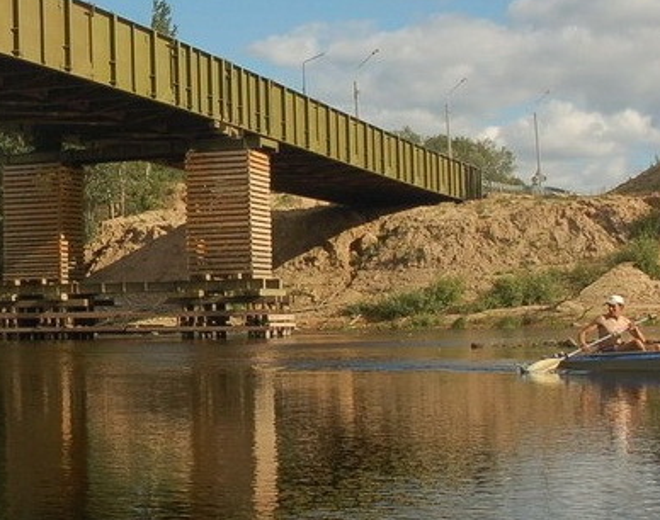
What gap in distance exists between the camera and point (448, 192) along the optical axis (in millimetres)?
76632

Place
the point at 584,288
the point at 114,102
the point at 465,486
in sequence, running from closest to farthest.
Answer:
the point at 465,486, the point at 114,102, the point at 584,288

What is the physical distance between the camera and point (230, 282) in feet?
169

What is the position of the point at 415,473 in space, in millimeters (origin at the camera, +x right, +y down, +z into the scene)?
(759, 1895, 12725)

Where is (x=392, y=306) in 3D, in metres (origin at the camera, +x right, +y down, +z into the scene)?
(2.65, 2.00, 61.32)

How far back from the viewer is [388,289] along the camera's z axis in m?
66.1

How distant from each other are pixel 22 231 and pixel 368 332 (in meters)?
14.0

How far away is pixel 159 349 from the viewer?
43465 millimetres

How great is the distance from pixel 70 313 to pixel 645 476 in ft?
143

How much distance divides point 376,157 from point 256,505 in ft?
182

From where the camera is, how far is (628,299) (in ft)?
182

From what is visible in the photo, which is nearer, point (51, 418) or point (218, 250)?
point (51, 418)

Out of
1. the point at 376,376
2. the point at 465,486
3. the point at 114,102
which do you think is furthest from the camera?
the point at 114,102

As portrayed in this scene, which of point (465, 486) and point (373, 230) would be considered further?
point (373, 230)

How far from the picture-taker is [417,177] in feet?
234

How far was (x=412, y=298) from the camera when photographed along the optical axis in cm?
6125

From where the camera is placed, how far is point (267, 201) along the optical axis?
53941 mm

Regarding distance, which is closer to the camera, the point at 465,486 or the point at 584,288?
the point at 465,486

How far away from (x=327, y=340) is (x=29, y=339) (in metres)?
13.8

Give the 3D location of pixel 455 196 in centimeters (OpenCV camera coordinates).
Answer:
(679, -348, 7772)

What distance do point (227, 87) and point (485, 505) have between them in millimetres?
42544

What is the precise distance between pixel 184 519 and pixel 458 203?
67.5 meters

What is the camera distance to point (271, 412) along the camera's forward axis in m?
19.6
